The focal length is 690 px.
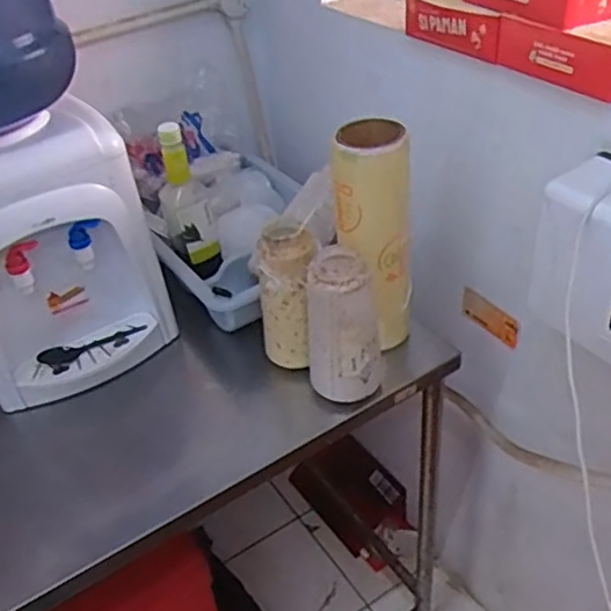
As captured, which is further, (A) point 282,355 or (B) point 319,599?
(B) point 319,599

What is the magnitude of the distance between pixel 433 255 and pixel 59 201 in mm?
603

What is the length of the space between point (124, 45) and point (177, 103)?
185 millimetres

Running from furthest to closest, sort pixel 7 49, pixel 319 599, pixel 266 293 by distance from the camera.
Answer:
pixel 319 599 > pixel 266 293 > pixel 7 49

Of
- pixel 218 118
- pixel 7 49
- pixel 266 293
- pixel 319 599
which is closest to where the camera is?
pixel 7 49

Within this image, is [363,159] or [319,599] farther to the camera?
[319,599]

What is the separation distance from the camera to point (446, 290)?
117.3 centimetres

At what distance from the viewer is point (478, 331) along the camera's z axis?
116.9 centimetres

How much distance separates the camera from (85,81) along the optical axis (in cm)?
113.2

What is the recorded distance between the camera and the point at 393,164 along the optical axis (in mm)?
848

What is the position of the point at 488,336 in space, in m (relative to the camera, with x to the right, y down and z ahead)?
(0.308, 0.053, 1.154)

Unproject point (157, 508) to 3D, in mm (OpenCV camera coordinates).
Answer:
(-239, 326, 1096)

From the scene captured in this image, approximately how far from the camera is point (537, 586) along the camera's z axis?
1366mm

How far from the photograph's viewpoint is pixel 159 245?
1052 millimetres

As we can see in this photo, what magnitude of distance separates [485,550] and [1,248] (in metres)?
1.17

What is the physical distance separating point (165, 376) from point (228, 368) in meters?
0.10

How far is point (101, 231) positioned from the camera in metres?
0.94

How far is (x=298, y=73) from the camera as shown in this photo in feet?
4.78

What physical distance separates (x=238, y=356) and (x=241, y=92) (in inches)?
25.44

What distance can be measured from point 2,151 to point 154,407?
43.1 cm

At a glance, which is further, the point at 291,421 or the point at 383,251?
the point at 291,421

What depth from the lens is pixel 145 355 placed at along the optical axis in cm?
107.1

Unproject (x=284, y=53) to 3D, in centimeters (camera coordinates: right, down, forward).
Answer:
(-4.3, -52.1, 145.0)
